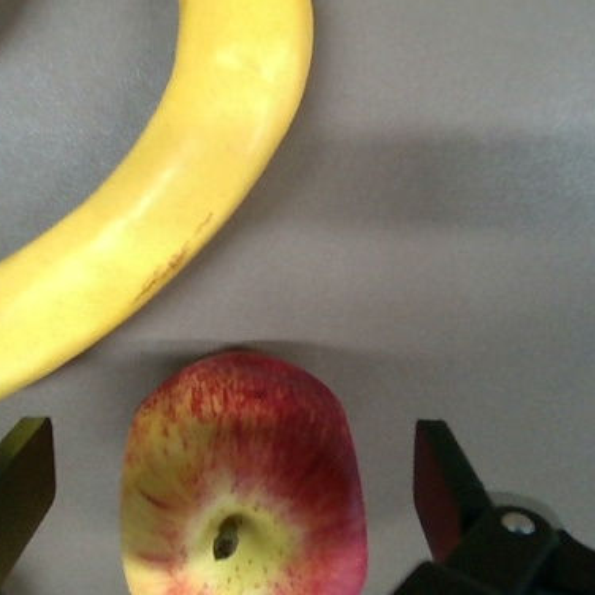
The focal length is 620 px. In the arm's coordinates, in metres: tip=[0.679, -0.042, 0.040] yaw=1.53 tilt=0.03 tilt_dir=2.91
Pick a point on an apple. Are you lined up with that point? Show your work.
Apple: at (244, 477)
Where the gripper would land: (234, 453)
Error right in the picture: about 0.004 m
Error up in the picture: about 0.002 m
Picture right, in the arm's axes = (cos(yaw), sin(yaw)) = (cos(1.53), sin(1.53)) = (0.041, 0.999)
Picture up, in the arm's axes = (-sin(yaw), cos(yaw)) = (-0.999, 0.041)
Move = error right * picture right + error up * picture up = 0.004 * (0.041, 0.999) + 0.002 * (-0.999, 0.041) = (-0.002, 0.004) m
Goal = tip + move = (0.679, -0.042) + (-0.002, 0.004) = (0.677, -0.038) m
Distance to move = sqrt((-0.002)^2 + 0.004^2) = 0.004 m
Lined up (within 0.02 m)? 0.004 < 0.02, so yes
